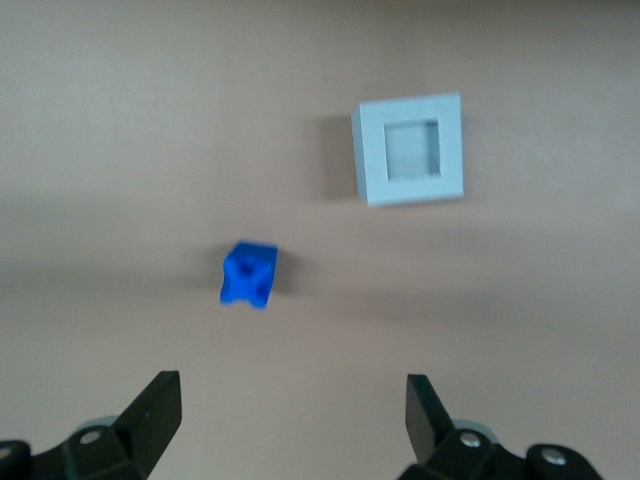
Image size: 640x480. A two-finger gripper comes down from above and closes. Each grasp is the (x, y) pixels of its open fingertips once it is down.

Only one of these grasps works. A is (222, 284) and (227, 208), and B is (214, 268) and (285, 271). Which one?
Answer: B

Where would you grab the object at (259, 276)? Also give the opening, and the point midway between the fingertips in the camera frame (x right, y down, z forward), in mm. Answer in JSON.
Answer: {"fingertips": [[215, 273], [283, 280]], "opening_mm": 69, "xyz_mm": [-76, 37, 392]}

